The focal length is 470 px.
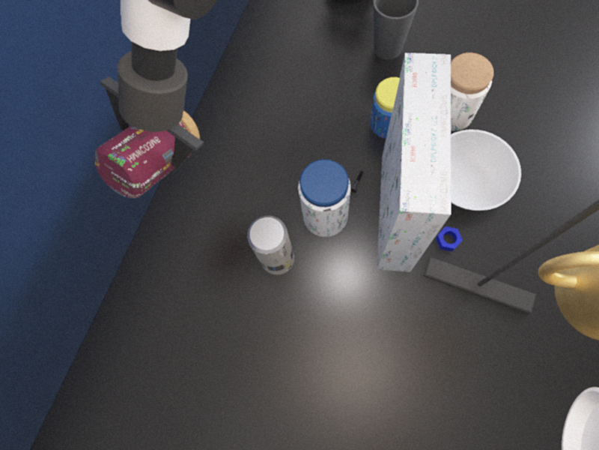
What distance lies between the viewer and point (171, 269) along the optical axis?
29.60 inches

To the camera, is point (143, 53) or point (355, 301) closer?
point (143, 53)

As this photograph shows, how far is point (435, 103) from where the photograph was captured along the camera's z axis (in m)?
0.518

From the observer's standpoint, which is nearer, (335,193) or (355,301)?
(335,193)

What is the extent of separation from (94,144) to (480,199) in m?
0.721

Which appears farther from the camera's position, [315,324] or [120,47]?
[120,47]

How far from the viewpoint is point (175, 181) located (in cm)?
80.1

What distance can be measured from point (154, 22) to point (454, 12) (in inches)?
26.35

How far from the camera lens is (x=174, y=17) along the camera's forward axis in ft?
1.306

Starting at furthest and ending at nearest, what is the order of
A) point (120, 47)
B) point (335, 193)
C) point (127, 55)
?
1. point (120, 47)
2. point (335, 193)
3. point (127, 55)

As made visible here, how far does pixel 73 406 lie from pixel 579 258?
2.264 ft

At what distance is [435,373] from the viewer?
67.7cm

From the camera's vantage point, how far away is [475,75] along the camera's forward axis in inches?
27.17

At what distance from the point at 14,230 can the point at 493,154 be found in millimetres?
804

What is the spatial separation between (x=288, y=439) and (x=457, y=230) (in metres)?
0.395

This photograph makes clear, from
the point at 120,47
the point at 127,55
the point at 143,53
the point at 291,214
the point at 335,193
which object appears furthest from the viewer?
the point at 120,47

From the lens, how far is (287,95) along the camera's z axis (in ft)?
2.757

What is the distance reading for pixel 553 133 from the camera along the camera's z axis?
783 millimetres

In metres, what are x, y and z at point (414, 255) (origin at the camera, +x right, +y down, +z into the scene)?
(0.155, 0.041, 0.634)

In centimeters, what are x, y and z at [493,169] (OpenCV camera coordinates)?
(31.4, -8.9, 76.1)

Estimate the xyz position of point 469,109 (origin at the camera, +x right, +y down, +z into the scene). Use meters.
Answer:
(0.264, -0.179, 0.729)

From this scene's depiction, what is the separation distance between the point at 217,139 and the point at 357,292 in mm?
356

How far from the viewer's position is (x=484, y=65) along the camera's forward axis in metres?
0.694
